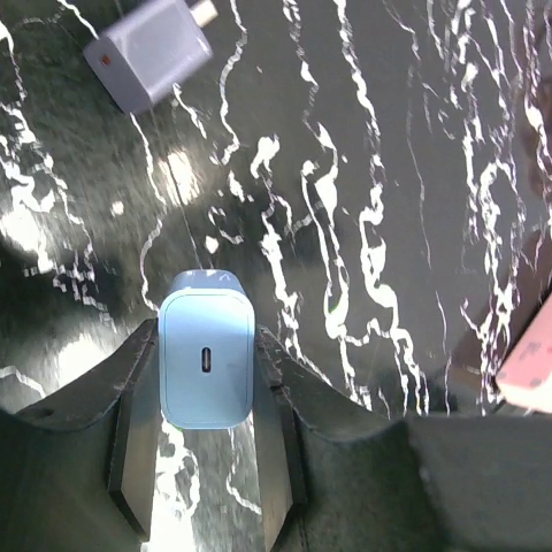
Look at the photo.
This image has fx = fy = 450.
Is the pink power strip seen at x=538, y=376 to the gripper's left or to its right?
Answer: Right.
